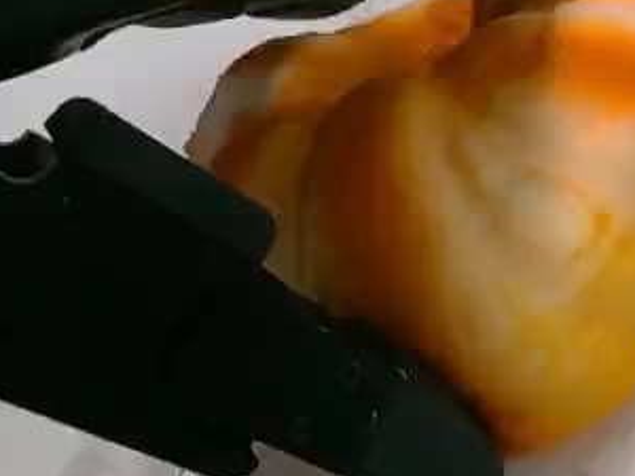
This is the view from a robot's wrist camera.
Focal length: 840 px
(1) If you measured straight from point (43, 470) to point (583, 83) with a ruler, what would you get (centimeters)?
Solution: Around 12.9 centimetres
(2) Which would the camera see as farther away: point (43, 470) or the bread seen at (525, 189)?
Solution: Point (43, 470)
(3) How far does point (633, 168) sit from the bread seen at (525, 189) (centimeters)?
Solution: Around 1.6 centimetres
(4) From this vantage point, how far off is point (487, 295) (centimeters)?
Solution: Around 11.3 centimetres
